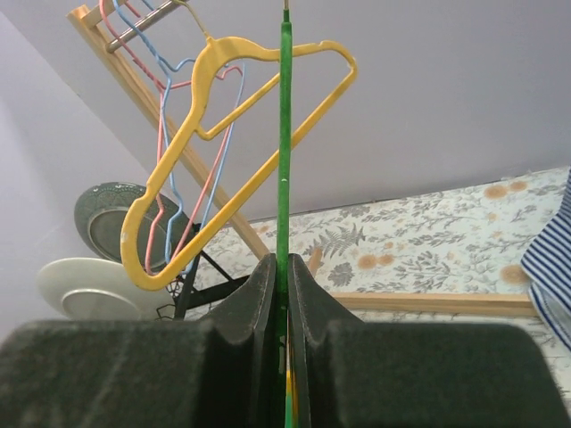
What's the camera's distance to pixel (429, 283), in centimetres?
62.6 centimetres

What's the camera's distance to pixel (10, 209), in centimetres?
75.3 centimetres

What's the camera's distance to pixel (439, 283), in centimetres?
61.5 centimetres

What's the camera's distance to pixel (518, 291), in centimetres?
54.1 centimetres

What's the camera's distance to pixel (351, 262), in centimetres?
74.9 centimetres

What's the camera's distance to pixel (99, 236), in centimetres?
61.0 centimetres

